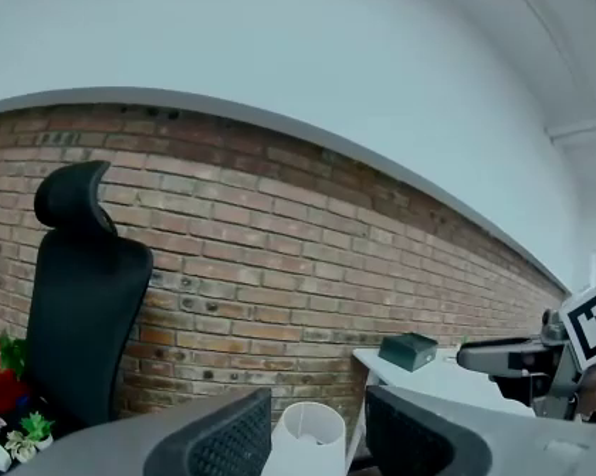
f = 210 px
The spot at [183, 108] lies at roughly 60.7cm from the camera.
From the camera's viewpoint, the farther of the spot at [209, 316] and the spot at [497, 336] is the spot at [497, 336].
Measured from the camera, the closer of the spot at [136, 159] and the spot at [430, 303] is the spot at [136, 159].
The range from the camera to the spot at [461, 322] is 91.9cm.
The scene depth at the spot at [153, 190] is 62.1cm.
A straight line from the spot at [461, 322] to the spot at [183, 108] would be 153.6cm long.
